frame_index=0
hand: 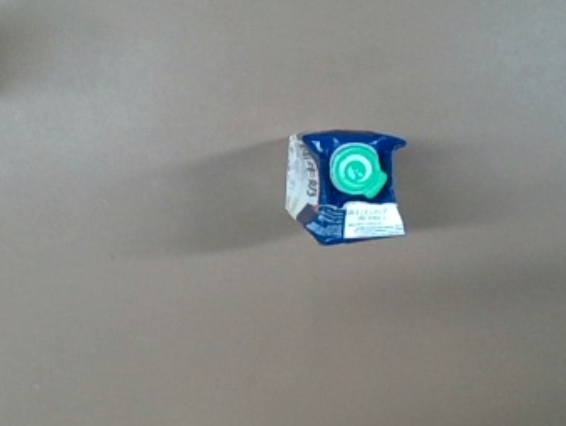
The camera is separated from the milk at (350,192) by 0.415 m.
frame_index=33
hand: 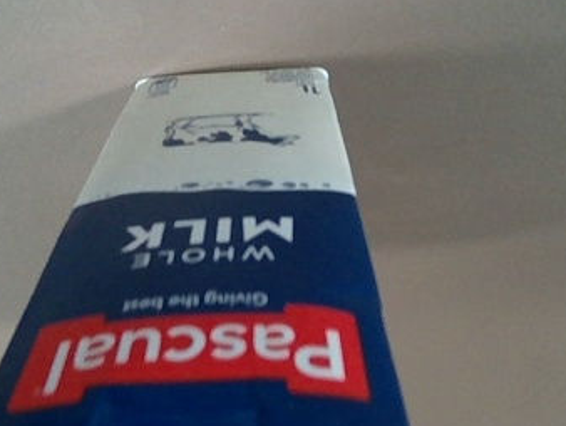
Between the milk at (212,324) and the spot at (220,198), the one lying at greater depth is the spot at (220,198).
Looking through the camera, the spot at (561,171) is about 0.273 m away.
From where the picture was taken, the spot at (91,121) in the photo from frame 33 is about 0.254 m away.
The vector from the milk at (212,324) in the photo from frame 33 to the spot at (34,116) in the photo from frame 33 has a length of 0.174 m.
